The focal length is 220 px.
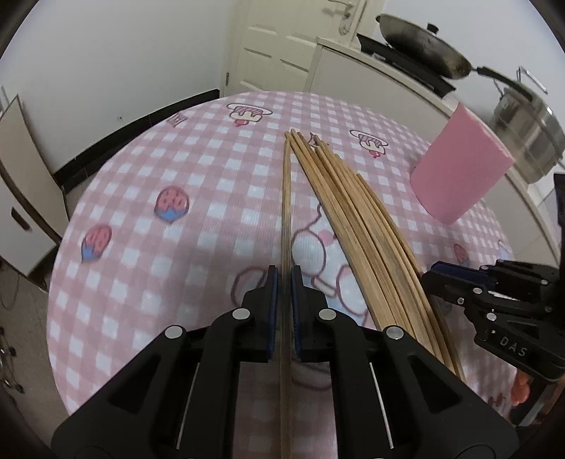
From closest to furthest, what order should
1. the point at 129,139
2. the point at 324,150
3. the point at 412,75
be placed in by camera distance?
the point at 324,150, the point at 412,75, the point at 129,139

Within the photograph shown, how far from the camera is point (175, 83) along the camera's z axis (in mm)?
1118

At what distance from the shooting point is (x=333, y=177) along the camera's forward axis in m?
0.184

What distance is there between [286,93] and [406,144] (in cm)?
19.0

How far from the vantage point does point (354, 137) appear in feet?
0.791

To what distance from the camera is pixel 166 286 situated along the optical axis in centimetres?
11.0

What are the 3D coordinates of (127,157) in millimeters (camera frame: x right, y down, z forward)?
(-143, -55, 156)

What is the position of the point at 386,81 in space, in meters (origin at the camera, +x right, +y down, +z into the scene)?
(0.229, -0.306, 0.382)

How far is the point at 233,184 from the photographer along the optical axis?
0.532 feet

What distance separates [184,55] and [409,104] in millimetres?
1350

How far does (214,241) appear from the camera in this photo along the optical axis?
133 mm

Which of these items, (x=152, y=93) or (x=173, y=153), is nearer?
(x=173, y=153)

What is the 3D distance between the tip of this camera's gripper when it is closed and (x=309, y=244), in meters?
0.029

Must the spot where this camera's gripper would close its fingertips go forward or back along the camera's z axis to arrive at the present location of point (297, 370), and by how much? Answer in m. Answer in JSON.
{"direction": "back", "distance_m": 0.032}

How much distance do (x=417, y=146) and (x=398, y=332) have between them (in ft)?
1.026

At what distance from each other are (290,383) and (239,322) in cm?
5.8

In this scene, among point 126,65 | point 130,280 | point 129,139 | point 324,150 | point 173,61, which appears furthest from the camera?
point 129,139

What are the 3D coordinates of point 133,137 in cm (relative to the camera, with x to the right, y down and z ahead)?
(-100.7, -53.9, 113.4)

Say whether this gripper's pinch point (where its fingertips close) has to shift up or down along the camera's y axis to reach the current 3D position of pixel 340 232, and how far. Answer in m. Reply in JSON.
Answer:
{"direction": "up", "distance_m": 0.024}

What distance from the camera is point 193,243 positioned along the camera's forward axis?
12.9cm

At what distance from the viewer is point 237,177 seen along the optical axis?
0.547ft

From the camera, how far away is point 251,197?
0.521 feet

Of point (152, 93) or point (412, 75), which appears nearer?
point (412, 75)

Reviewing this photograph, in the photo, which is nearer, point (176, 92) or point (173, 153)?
point (173, 153)

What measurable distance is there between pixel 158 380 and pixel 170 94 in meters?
1.592

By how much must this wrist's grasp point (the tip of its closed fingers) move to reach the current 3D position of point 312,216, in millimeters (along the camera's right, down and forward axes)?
(21, -36, 30)

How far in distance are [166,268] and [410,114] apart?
20.45 inches
